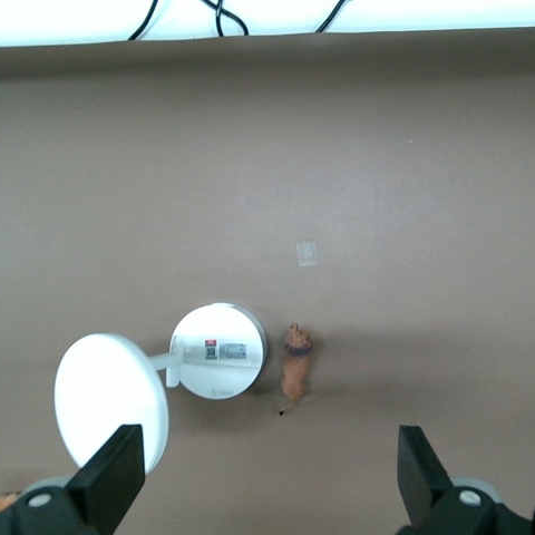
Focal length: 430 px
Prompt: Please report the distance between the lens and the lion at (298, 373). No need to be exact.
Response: 20 in

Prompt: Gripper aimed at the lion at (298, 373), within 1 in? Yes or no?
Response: No

